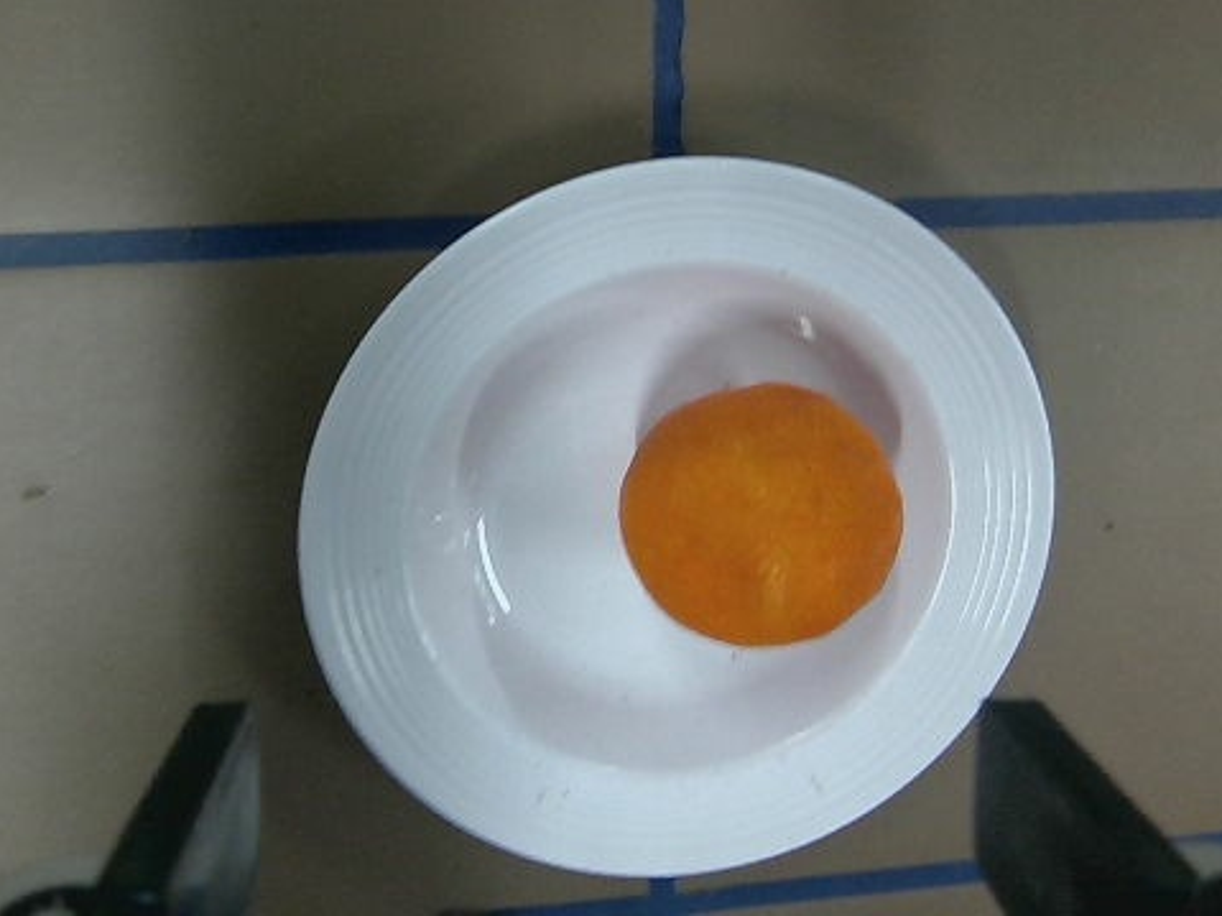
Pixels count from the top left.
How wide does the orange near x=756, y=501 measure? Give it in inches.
My estimate is 3.0 inches.

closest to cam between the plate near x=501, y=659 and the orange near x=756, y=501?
Going with the orange.

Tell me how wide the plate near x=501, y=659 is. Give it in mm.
219 millimeters wide.

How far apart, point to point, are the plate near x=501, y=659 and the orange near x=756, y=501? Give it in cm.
roughly 10.8 centimeters

